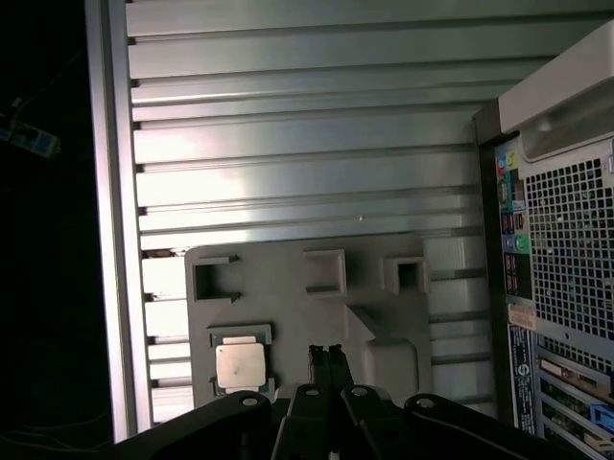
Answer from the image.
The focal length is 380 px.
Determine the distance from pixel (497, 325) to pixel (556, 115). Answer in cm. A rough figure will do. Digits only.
18
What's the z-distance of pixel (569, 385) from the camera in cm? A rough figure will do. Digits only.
29
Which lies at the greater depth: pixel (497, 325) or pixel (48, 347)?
pixel (48, 347)
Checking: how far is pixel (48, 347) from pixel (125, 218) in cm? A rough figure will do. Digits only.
109
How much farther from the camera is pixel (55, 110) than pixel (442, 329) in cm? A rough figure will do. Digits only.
81
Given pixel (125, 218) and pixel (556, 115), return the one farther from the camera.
pixel (125, 218)
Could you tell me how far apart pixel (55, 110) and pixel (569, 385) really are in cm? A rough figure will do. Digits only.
141
